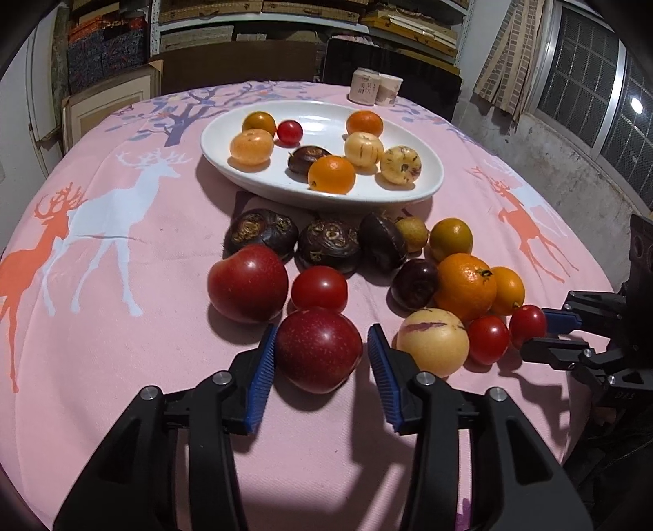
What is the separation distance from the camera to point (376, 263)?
0.513 feet

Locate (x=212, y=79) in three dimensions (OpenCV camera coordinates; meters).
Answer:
(-0.567, -0.978, 0.926)

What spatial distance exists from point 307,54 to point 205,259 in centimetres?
142.2

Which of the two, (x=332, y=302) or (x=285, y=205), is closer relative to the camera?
(x=332, y=302)

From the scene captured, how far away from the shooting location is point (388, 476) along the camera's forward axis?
0.086m

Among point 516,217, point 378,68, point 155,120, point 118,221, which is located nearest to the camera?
point 118,221

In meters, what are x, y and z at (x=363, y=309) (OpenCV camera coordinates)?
(0.024, 0.024, 0.148)

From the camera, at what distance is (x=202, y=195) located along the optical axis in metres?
0.193

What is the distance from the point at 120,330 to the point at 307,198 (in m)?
0.143

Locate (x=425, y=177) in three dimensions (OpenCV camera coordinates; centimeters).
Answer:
(10.8, -9.6, 23.6)

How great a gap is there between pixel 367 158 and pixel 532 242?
0.810ft

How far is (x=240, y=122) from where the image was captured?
259 mm

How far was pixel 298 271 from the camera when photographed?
16.0 cm

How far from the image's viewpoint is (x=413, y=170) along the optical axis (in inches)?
8.51

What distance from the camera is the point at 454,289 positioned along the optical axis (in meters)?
0.136

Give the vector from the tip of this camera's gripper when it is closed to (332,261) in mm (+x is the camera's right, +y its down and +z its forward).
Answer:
(6, -40, 20)

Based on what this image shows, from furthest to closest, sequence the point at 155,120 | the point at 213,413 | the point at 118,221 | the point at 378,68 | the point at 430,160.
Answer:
1. the point at 378,68
2. the point at 155,120
3. the point at 430,160
4. the point at 118,221
5. the point at 213,413

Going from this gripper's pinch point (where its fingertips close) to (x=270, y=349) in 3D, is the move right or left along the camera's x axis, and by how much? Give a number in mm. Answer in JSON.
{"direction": "left", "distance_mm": 22}

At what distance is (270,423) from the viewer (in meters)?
0.099

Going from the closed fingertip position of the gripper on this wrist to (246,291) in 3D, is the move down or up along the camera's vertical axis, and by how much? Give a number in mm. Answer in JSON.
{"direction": "up", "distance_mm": 25}

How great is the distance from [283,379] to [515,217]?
36.1 centimetres

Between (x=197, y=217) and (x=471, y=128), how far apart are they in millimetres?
1928

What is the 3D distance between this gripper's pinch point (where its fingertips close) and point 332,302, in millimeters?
19

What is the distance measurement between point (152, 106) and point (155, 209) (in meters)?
0.437

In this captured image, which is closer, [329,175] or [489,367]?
[489,367]

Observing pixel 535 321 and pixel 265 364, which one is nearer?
pixel 265 364

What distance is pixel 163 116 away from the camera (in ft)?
1.077
